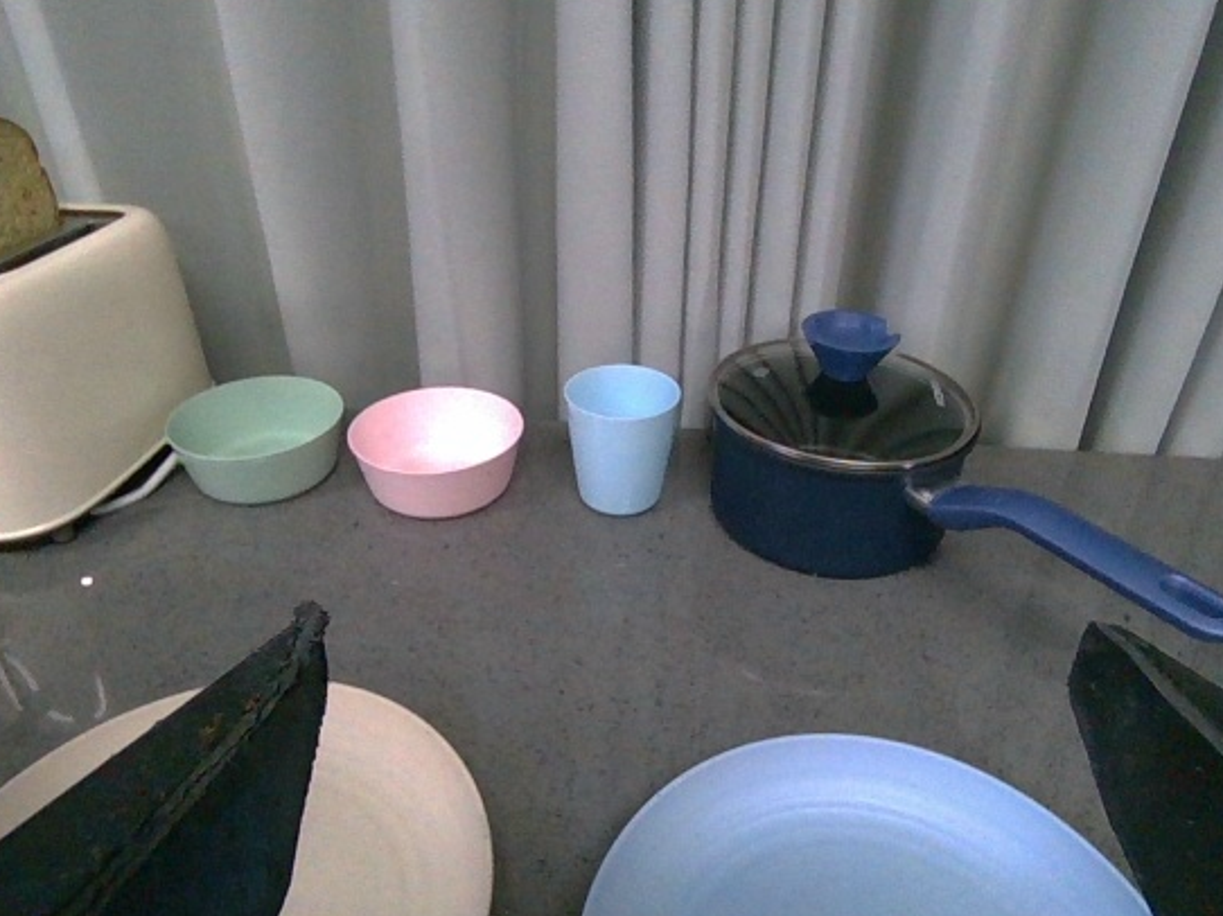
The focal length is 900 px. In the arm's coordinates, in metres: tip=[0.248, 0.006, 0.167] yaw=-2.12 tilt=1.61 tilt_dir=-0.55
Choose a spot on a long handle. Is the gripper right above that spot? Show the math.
Long handle: pixel (1093, 562)
Going straight down, the gripper lands: below the picture
Error right in the picture ≈ 0.220 m
Error up in the picture ≈ 0.285 m
Picture right, in the arm's axes = (cos(yaw), sin(yaw)) = (cos(-2.12), sin(-2.12)) = (-0.522, -0.853)
Picture up, in the arm's axes = (-sin(yaw), cos(yaw)) = (0.853, -0.522)
Move = error right · picture right + error up · picture up = 0.220 · (-0.522, -0.853) + 0.285 · (0.853, -0.522) = (0.128, -0.336) m
Target = tip + move = (0.248, 0.006) + (0.128, -0.336) = (0.376, -0.330) m
Distance to move = √(0.128² + (-0.336)²) = 0.360 m
Lined up (within 0.02 m)? 0.360 ≥ 0.02, so no
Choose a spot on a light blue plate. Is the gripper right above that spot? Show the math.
Light blue plate: pixel (869, 867)
Going straight down, the gripper lands: below the picture
Error right in the picture ≈ 0.092 m
Error up in the picture ≈ 0.172 m
Picture right, in the arm's axes = (cos(yaw), sin(yaw)) = (cos(-2.12), sin(-2.12)) = (-0.522, -0.853)
Picture up, in the arm's axes = (-sin(yaw), cos(yaw)) = (0.853, -0.522)
Move = error right · picture right + error up · picture up = 0.092 · (-0.522, -0.853) + 0.172 · (0.853, -0.522) = (0.099, -0.168) m
Target = tip + move = (0.248, 0.006) + (0.099, -0.168) = (0.347, -0.162) m
Distance to move = √(0.099² + (-0.168)²) = 0.195 m
Lined up (within 0.02 m)? 0.195 ≥ 0.02, so no
